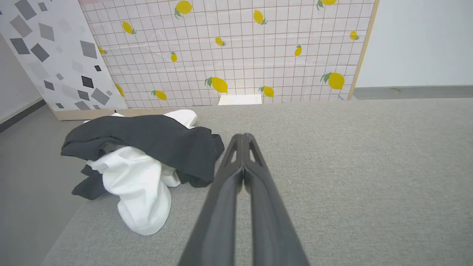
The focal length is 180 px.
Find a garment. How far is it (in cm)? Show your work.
Location: (144, 162)
Opposite edges: (120, 148), (165, 221)
Span in the image = √((165 - 120)² + (221 - 148)²) = 86 px
Physical span ≈ 11.0 cm
Distance = focal length × physical span / span in the image = 180 × 11.0 / 86 = 23.0 cm
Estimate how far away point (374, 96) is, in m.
1.158
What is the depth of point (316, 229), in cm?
21.0
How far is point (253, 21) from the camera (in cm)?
78.3
